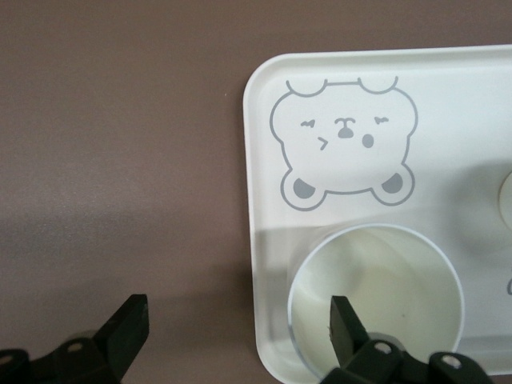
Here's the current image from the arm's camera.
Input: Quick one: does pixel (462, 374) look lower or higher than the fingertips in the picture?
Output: lower
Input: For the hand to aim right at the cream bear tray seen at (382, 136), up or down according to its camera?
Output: up
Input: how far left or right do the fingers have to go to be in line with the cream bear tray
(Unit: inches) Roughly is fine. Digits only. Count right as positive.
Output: +4
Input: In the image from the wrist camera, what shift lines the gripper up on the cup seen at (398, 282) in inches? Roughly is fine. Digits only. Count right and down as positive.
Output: [+4, +0]
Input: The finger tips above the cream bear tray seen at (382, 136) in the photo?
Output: no
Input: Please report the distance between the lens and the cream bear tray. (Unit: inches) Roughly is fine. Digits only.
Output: 9
